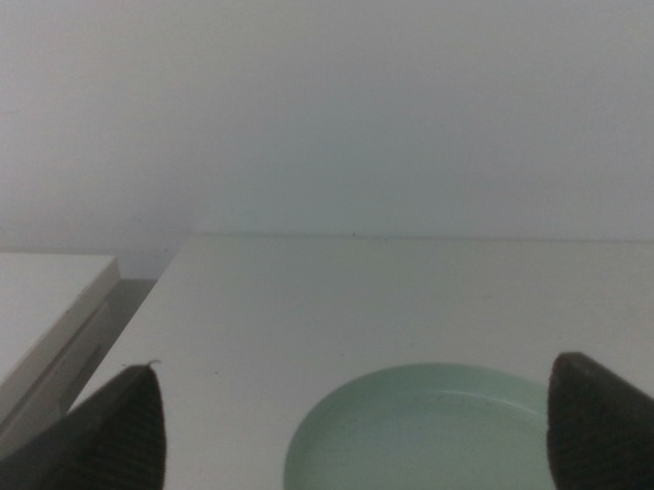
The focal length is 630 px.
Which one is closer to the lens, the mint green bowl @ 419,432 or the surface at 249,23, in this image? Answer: the mint green bowl @ 419,432
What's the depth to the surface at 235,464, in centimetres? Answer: 36.3 cm
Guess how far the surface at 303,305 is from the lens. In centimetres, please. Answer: 52.5 cm
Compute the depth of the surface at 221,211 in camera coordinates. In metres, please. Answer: 0.649 m
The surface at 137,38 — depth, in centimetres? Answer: 58.0 cm
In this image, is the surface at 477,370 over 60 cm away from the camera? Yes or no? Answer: no
